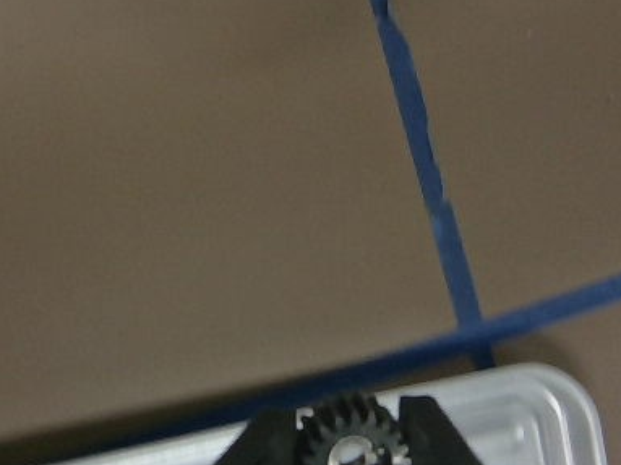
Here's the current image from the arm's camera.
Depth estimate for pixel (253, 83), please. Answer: 0.278 m
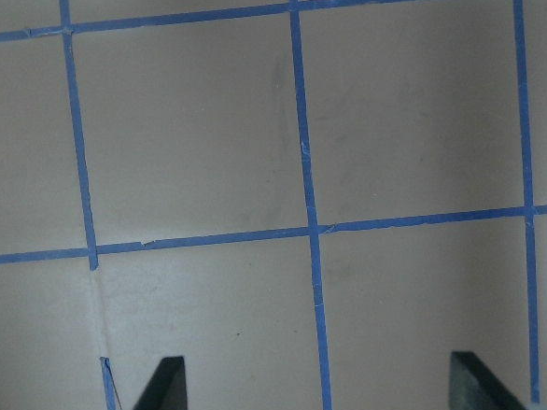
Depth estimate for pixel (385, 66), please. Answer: 0.463 m
